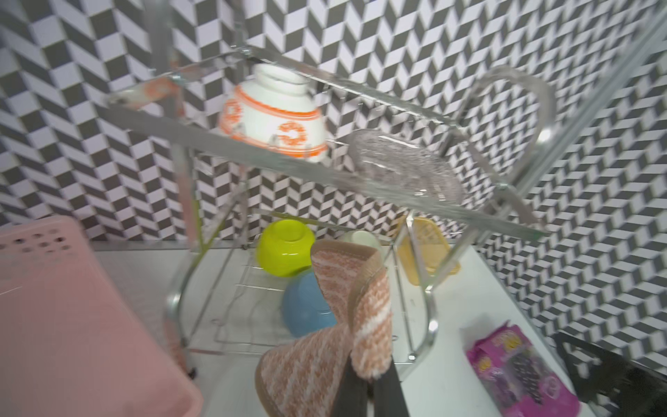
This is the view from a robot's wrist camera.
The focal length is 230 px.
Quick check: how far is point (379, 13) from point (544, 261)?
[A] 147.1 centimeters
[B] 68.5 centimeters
B
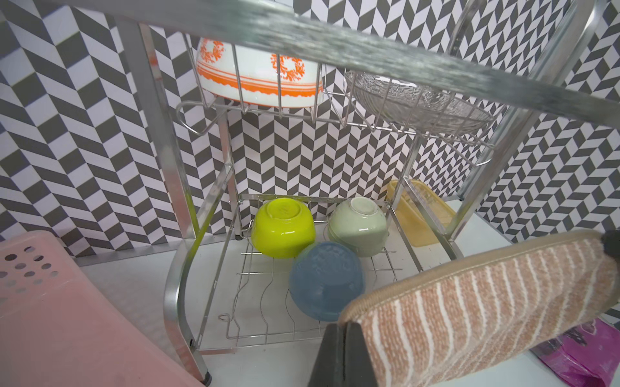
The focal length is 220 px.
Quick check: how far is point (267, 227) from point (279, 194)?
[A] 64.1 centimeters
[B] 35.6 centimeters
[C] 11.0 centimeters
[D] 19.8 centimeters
C
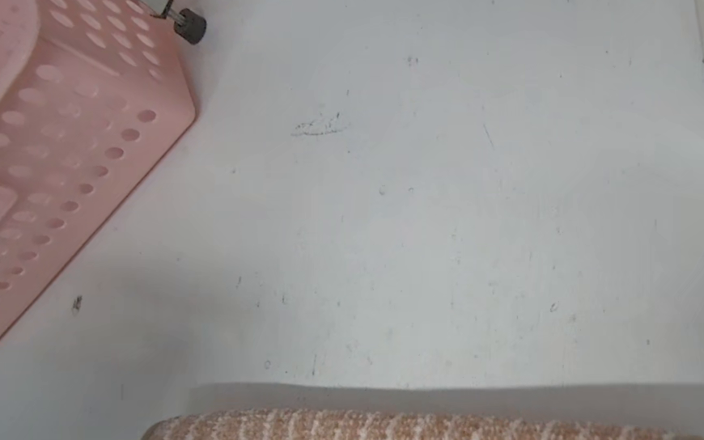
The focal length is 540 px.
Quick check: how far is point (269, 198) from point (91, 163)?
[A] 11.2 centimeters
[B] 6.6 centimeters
A
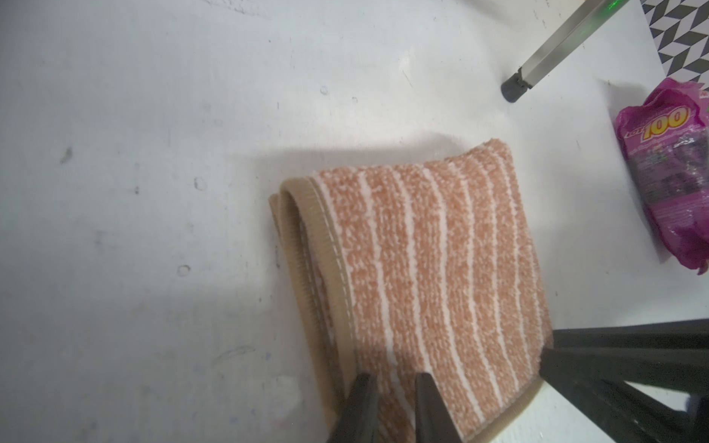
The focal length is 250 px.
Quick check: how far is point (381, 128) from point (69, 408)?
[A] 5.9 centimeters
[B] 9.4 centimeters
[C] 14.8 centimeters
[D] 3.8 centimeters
C
